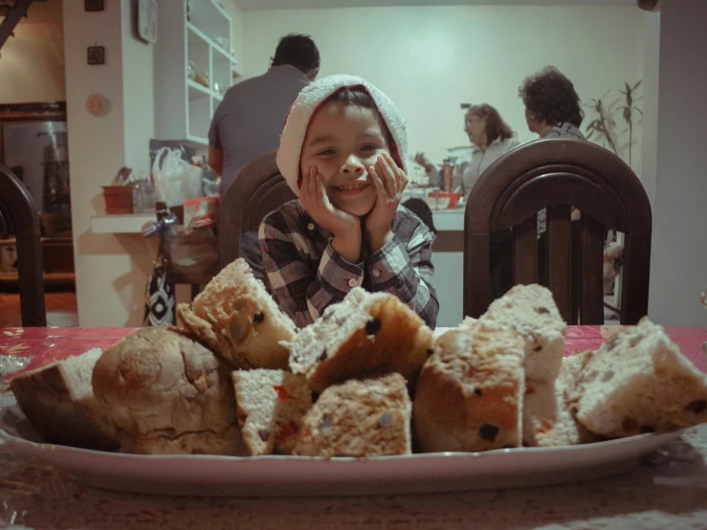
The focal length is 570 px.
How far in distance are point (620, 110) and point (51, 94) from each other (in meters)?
5.97

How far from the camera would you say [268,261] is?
1.20 meters

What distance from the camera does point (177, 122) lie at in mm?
3688

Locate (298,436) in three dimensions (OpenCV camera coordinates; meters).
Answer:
(-0.04, 0.12, 0.39)

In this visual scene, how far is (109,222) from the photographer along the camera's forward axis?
9.82ft

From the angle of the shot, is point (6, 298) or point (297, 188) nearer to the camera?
point (297, 188)

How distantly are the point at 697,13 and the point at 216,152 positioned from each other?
2.10 meters

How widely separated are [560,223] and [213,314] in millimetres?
1011

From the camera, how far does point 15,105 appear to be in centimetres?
522

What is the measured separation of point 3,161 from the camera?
17.7ft

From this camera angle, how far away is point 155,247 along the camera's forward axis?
2.99m

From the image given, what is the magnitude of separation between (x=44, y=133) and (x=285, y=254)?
4.96 meters

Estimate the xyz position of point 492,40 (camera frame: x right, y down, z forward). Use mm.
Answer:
(1570, -2539, 6406)

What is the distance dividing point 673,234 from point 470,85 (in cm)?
456

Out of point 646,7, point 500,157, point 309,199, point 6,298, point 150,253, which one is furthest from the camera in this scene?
point 6,298

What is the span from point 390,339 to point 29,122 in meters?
5.78

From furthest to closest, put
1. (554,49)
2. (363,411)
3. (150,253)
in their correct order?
(554,49)
(150,253)
(363,411)

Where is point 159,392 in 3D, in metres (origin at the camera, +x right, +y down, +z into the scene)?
(-0.14, 0.09, 0.39)

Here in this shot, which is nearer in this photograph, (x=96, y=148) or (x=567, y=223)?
(x=567, y=223)

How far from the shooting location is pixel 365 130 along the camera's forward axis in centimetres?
106

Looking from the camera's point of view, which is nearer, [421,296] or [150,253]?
[421,296]

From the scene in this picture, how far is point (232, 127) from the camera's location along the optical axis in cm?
249

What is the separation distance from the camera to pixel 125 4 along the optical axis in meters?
3.15
